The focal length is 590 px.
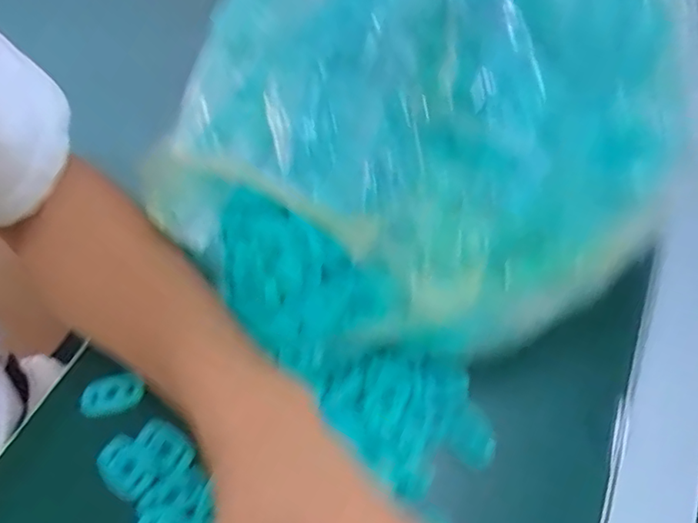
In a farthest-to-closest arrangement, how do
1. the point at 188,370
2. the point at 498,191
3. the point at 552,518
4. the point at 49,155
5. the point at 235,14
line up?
the point at 552,518, the point at 235,14, the point at 49,155, the point at 498,191, the point at 188,370

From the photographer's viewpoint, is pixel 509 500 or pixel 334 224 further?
pixel 509 500

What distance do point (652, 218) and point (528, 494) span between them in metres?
0.272

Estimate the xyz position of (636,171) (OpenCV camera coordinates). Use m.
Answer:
(0.133, -0.042, 0.275)

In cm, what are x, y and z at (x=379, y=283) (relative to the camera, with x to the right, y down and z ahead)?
(1.5, 1.1, 29.6)

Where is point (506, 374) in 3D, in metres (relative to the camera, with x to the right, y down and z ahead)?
(0.116, 0.084, 0.434)

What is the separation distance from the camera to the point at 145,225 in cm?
33.5

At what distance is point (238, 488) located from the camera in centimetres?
22.0

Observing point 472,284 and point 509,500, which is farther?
point 509,500

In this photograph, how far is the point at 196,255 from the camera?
1.116 feet

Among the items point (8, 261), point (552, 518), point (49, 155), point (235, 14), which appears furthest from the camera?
point (8, 261)

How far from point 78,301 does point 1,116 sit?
0.099 metres

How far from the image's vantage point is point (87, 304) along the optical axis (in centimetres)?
31.5

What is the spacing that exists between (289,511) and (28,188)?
8.75 inches

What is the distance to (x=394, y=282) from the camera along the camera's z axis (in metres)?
0.291

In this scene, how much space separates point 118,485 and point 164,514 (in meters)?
0.031

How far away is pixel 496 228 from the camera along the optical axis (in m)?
0.289

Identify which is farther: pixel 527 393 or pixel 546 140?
pixel 527 393

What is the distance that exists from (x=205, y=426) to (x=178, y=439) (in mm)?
79

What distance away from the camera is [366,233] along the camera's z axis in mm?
283

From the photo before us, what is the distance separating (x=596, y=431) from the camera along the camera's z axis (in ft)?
1.331

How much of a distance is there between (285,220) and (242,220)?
0.99 inches

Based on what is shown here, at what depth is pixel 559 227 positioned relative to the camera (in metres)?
0.285
